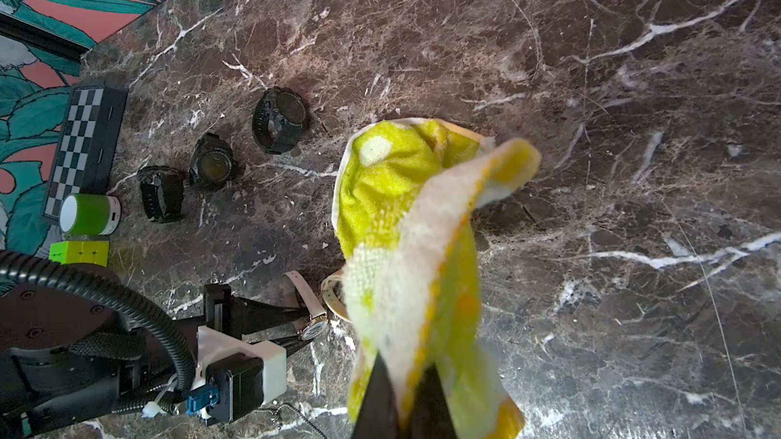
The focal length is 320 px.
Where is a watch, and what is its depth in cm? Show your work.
Position in the image: (280, 114)
Endpoints: (262, 147), (296, 94)
Size in pixels = sqrt((296 - 262)**2 + (147 - 94)**2) = 63 px
True size ~ 7.7 cm
Depth = focal length * true size / size in pixels = 320 * 7.7 / 63 = 39.1 cm
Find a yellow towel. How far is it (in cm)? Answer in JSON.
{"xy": [418, 328], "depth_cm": 7.4}
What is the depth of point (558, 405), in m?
0.253
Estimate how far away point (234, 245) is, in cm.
42.7
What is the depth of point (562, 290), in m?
0.263
